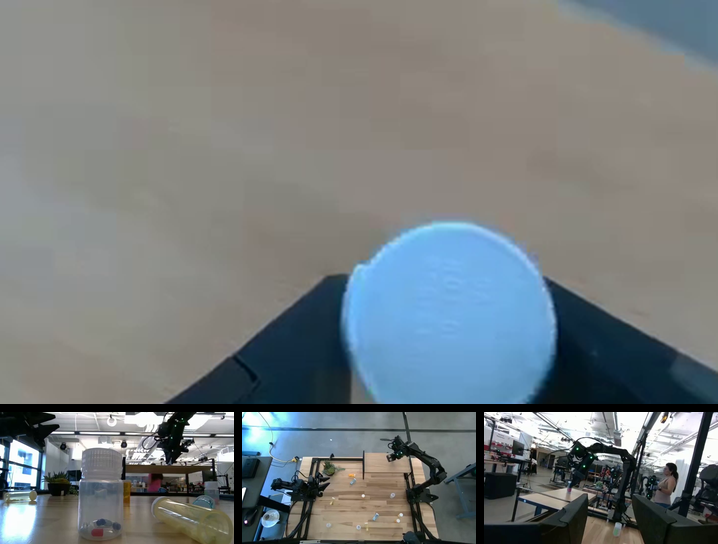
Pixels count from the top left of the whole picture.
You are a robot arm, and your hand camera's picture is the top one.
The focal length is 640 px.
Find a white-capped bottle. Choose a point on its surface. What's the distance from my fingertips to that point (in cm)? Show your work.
Where the fingertips would meet: at (442, 299), depth ≈ 10.9 cm
White-capped bottle: at (448, 327), depth ≈ 8.2 cm
Ahead = object depth - fingertip depth = 8.2 - 10.9 = -2.7 cm
Right of the fingertips ≈ -0.2 cm
Down from the fingertips ≈ -0.1 cm
Straight-line distance = sqrt(ahead^2 + right^2 + down^2) = sqrt((-2.7)^2 + (-0.2)^2 + (-0.1)^2) = 2.7 cm
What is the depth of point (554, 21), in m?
0.14
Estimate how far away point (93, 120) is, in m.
0.14
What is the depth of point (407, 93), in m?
0.14
